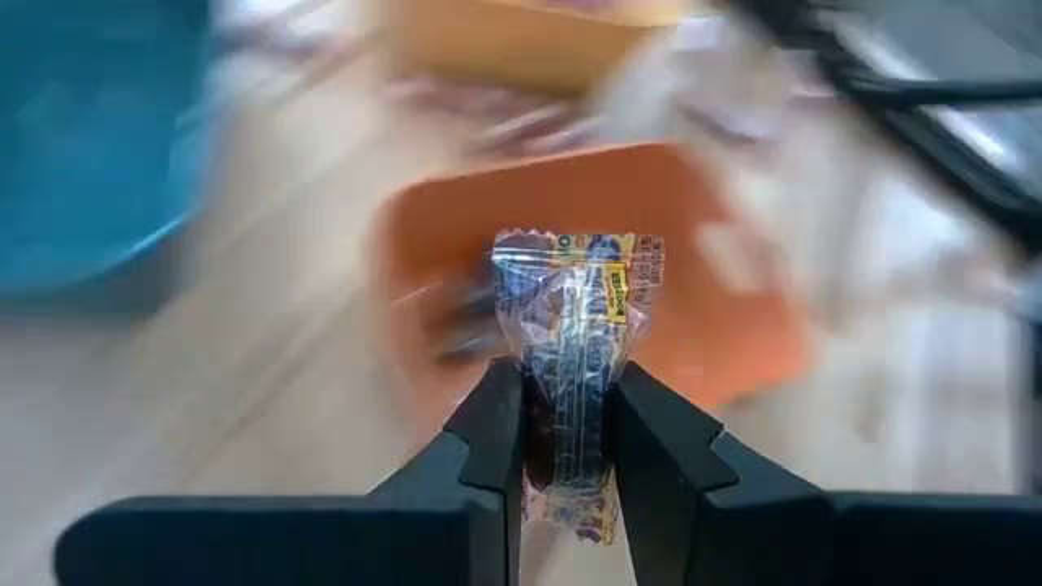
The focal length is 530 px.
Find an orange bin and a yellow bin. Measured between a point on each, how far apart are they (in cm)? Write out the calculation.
Orange bin: pixel (722, 344), depth ≈ 35.1 cm
Yellow bin: pixel (518, 43), depth ≈ 34.0 cm
Offset across the image ≈ 23.8 cm
Depth offset = 35.1 - 34.0 = 1.1 cm
Straight-line distance = √(offset across the image² + depth offset²) = √(23.8² + 1.1²) = 23.8 cm
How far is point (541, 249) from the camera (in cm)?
10.2
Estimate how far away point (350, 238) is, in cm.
29.0
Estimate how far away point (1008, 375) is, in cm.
47.0
